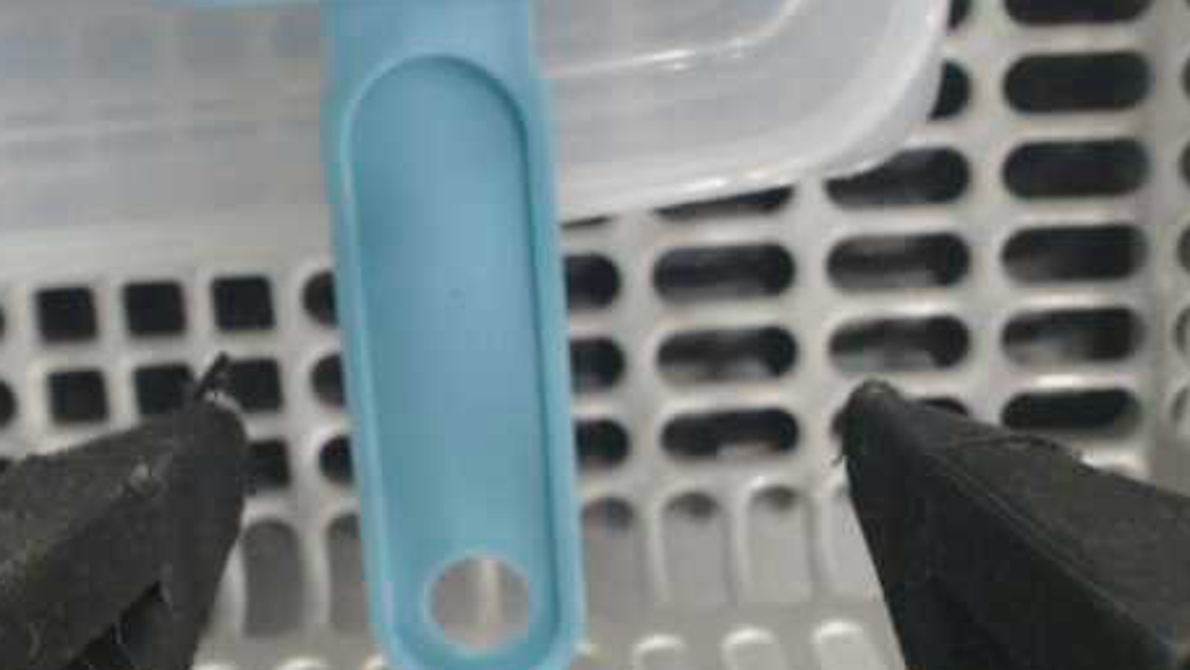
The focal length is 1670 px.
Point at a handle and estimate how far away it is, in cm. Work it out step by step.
Position in the image: (435, 124)
Opposite edges: (345, 362), (567, 343)
Span in the image = √((567 − 345)² + (362 − 343)²) = 223 px
Real span ≈ 2.5 cm
Depth = focal length × real span ÷ span in the image = 1670 × 2.5 ÷ 223 = 18.7 cm
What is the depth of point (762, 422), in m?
0.283
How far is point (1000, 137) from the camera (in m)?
0.267
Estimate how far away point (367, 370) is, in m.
0.187
